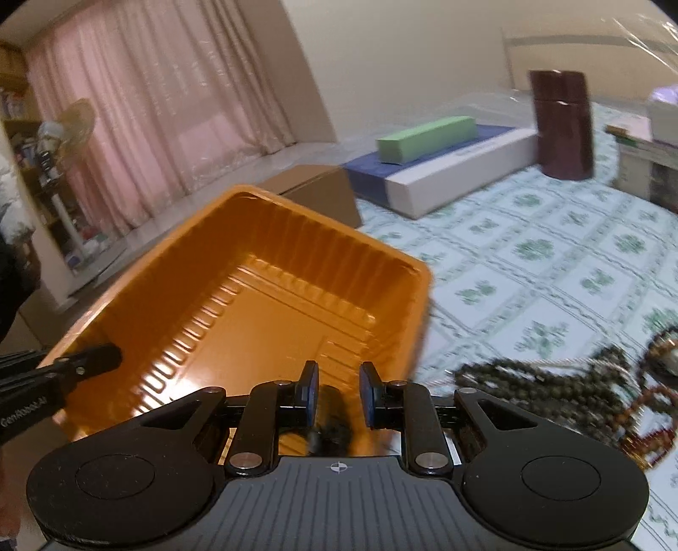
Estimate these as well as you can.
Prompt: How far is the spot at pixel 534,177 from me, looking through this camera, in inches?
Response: 17.1

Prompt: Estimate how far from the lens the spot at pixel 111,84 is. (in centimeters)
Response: 117.8

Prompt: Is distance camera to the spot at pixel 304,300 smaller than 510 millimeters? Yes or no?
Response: Yes

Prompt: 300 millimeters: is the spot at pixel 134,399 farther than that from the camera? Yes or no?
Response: No

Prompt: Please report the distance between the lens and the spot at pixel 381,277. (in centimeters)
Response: 29.0

